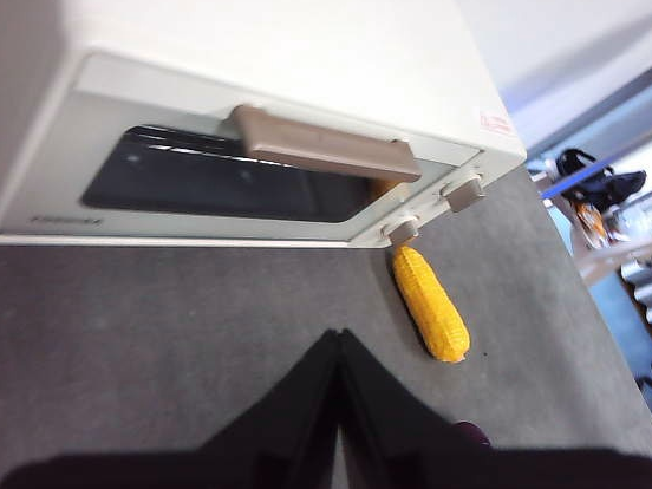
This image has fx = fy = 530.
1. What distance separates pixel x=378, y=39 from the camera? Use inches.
about 14.4 in
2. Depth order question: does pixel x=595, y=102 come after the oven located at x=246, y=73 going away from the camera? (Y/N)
Y
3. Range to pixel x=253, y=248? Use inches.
about 19.1 in
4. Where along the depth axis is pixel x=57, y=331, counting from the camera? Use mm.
about 354 mm
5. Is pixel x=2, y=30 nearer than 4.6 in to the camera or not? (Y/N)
N
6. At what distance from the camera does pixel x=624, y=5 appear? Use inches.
about 42.0 in
